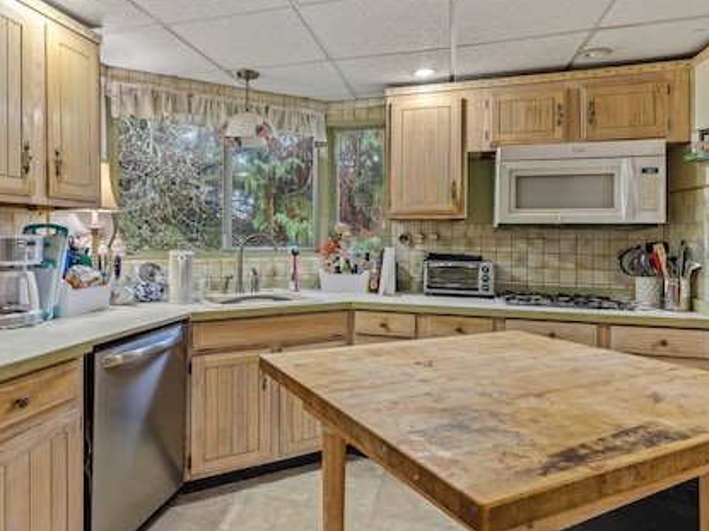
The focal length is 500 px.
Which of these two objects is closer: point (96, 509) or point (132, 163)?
point (96, 509)

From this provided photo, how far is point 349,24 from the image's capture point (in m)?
2.26

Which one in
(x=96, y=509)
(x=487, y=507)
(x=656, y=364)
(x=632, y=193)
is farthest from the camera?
(x=632, y=193)

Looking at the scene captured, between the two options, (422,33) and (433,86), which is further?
(433,86)

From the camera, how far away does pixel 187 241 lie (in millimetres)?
3099

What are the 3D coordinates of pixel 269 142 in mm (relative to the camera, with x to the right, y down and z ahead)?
(-539, -760, 3002)

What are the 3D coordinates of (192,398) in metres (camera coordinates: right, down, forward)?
(-0.80, 0.65, 2.35)

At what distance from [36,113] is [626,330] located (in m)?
2.86

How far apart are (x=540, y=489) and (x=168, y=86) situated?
115 inches

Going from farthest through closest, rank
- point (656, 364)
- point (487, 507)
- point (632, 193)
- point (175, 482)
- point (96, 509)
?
1. point (632, 193)
2. point (175, 482)
3. point (96, 509)
4. point (656, 364)
5. point (487, 507)

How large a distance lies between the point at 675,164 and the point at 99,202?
3175mm

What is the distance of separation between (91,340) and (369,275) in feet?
6.38

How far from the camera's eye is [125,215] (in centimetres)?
285

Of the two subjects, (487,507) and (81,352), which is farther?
(81,352)

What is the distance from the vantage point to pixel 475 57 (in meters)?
2.72

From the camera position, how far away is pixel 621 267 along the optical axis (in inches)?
127

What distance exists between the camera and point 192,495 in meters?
2.41

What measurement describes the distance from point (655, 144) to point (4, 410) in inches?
125

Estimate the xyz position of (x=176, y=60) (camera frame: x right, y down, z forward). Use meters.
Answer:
(-0.99, -1.13, 2.62)

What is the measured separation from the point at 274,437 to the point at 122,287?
1130 millimetres

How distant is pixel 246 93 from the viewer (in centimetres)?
317

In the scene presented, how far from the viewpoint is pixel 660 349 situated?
8.47ft

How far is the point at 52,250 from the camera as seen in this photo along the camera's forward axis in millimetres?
2012
